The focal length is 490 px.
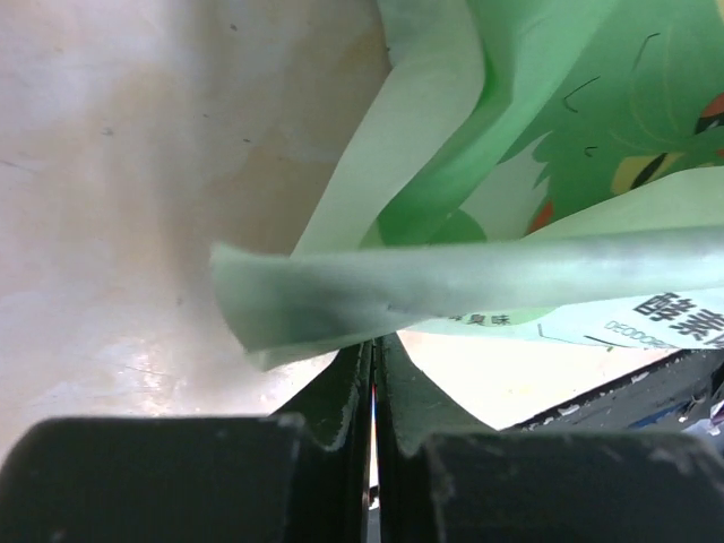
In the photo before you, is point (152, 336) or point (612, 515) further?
point (152, 336)

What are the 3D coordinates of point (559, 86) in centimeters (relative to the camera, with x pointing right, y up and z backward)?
(4.7, 4.4, -11.4)

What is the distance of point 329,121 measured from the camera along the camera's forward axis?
111mm

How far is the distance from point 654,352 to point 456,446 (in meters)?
0.314

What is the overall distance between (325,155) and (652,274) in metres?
0.073

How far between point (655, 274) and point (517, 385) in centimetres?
14.8

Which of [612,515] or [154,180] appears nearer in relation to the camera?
[612,515]

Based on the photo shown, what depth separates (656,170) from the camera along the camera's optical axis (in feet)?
0.458

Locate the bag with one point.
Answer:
[565, 270]

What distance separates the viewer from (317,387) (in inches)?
3.72

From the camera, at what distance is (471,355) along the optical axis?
0.194 metres

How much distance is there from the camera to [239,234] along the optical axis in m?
0.115

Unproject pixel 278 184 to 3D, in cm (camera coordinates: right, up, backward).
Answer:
(-1.9, 2.0, -11.3)

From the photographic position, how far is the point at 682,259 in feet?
0.292

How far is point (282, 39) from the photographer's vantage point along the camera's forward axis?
0.315 feet

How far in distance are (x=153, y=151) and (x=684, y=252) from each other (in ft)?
0.339

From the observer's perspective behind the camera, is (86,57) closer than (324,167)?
Yes

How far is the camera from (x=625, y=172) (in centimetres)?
13.8
